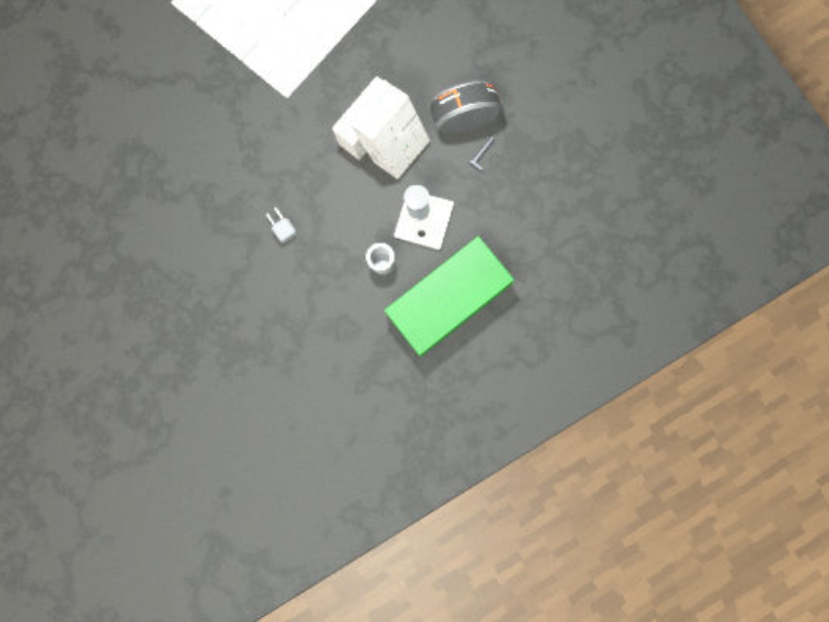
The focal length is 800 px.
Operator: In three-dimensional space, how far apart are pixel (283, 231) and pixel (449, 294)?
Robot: 225 mm
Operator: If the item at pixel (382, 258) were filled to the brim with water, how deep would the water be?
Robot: 36 mm
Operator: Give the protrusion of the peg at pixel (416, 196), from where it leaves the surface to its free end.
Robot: 68 mm
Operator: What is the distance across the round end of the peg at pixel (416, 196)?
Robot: 29 mm
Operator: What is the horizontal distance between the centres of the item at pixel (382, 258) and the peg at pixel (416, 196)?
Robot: 79 mm
